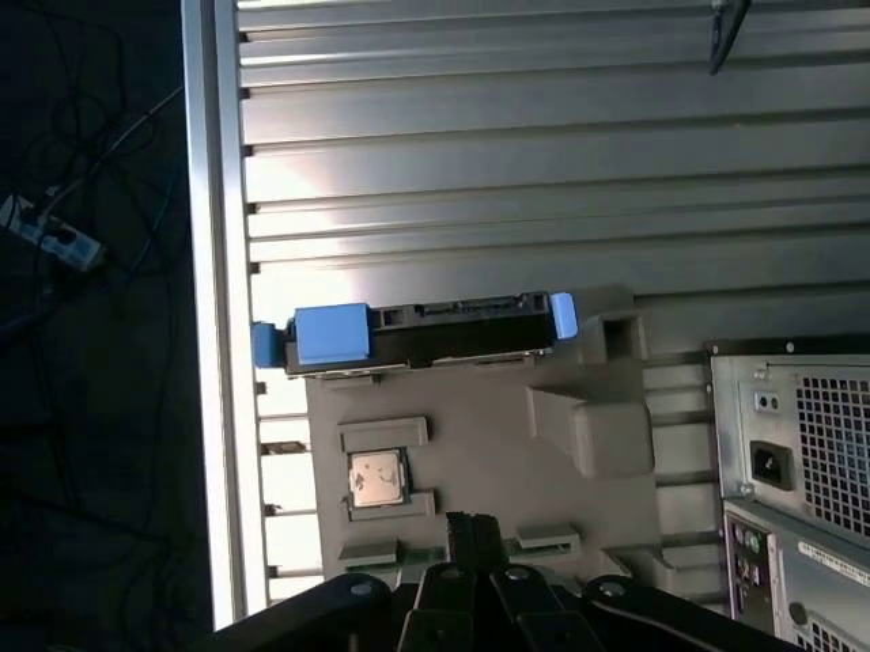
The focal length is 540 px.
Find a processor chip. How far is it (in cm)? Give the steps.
Position in the image: (377, 477)
Edges: (348, 481), (409, 475)
Apparent size = sqrt((409 - 348)^2 + (481 - 475)^2) = 61 px
Physical size: about 3.8 cm
Distance from the camera = focal length * physical size / apparent size = 540 * 3.8 / 61 = 33.6 cm
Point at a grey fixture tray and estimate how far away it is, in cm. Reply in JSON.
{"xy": [475, 423], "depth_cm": 34.6}
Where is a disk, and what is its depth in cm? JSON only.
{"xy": [435, 333], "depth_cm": 20.0}
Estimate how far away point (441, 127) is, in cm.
36.2
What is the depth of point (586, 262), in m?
0.36
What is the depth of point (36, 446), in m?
1.13
